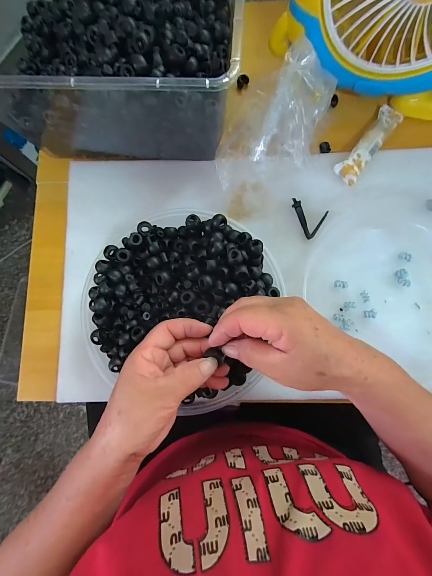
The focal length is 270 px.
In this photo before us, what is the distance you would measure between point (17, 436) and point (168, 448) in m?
0.81

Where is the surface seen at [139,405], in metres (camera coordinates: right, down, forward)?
(-0.057, 0.087, 0.201)

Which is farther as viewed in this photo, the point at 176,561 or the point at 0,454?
the point at 0,454

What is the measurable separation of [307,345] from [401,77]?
1.282ft

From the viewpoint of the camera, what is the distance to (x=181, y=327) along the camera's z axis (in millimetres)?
238

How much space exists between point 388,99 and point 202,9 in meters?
0.30

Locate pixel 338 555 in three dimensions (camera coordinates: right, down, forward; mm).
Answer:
(79, 171, 173)

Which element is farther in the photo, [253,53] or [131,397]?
[253,53]

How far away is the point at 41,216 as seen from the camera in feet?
1.30

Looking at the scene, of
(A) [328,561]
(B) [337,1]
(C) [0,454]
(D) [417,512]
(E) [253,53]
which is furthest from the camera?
(C) [0,454]

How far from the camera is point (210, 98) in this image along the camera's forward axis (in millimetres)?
286

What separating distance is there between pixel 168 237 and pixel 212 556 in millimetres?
287

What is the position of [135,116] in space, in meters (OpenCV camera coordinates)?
(-0.089, -0.190, 0.299)

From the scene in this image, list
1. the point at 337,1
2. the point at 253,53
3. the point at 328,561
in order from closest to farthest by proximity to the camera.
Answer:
the point at 328,561 → the point at 337,1 → the point at 253,53

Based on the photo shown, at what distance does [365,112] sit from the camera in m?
0.40

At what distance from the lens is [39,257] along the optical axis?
388mm

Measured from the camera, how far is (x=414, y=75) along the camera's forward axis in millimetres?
348

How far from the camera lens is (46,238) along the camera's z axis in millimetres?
395

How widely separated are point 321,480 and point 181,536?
11.5 cm

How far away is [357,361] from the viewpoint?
0.20m

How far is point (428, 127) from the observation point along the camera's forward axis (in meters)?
0.39

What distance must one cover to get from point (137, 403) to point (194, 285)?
0.14m

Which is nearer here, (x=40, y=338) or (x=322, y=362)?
(x=322, y=362)
